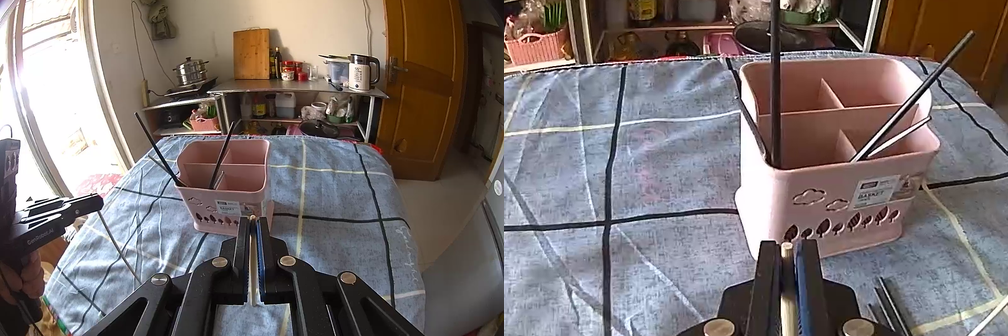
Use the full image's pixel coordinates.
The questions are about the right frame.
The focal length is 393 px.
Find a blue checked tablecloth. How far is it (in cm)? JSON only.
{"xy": [573, 189], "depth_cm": 35.2}
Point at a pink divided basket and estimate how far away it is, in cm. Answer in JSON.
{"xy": [860, 177], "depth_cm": 28.5}
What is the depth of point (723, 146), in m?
0.431
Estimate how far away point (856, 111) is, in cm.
30.7
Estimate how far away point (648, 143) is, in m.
0.421
